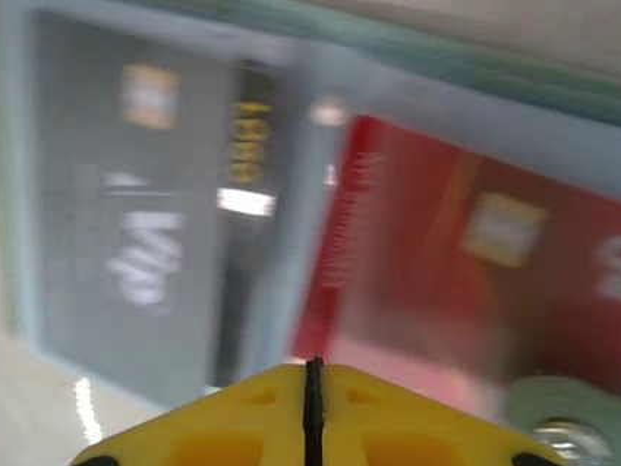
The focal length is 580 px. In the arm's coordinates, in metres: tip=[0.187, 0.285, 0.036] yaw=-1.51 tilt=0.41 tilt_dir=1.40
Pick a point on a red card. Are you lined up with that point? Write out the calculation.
Red card: at (478, 264)
Where the gripper would land: (353, 325)
Error right in the picture ≈ 0.022 m
Error up in the picture ≈ 0.018 m
Picture right, in the arm's axes = (cos(yaw), sin(yaw)) = (cos(-1.51), sin(-1.51)) = (0.061, -0.998)
Picture up, in the arm's axes = (-sin(yaw), cos(yaw)) = (0.998, 0.061)
Move = error right · picture right + error up · picture up = 0.022 · (0.061, -0.998) + 0.018 · (0.998, 0.061) = (0.019, -0.021) m
Goal = tip + move = (0.187, 0.285) + (0.019, -0.021) = (0.206, 0.264) m
Distance to move = √(0.019² + (-0.021)²) = 0.028 m
Lined up (within 0.02 m)? 0.028 ≥ 0.02, so no
